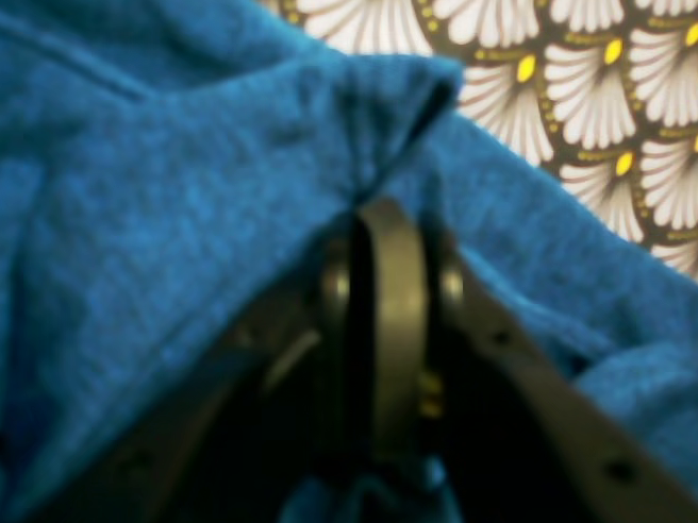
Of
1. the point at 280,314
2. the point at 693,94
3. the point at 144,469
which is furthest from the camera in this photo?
the point at 693,94

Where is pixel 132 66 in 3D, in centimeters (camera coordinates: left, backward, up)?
(3.5, -9.8, 3.2)

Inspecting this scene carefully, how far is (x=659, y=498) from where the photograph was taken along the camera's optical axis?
0.058 metres

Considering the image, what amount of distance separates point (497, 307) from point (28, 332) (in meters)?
0.075

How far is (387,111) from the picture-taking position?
0.334ft

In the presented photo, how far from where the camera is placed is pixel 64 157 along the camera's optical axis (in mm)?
95

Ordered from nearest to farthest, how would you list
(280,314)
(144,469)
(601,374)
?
(144,469) < (280,314) < (601,374)

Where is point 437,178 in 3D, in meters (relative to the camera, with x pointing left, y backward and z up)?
(-0.017, -0.109, 0.016)

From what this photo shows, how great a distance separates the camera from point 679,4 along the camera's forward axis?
14.5 cm

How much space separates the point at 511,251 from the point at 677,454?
7.2 cm

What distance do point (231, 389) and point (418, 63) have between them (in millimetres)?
64

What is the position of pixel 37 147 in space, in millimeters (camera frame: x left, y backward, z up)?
(49, -94, 18)

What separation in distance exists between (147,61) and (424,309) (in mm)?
62

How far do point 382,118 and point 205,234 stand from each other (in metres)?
0.037

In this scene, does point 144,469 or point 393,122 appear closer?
point 144,469

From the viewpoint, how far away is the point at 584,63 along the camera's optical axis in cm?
13.7

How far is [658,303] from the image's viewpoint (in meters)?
0.142

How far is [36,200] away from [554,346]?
106 millimetres

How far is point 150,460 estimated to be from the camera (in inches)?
2.57

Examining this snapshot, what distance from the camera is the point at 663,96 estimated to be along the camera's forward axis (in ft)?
0.483

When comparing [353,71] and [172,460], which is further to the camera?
[353,71]

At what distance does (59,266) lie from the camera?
93mm

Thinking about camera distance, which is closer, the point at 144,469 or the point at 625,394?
the point at 144,469
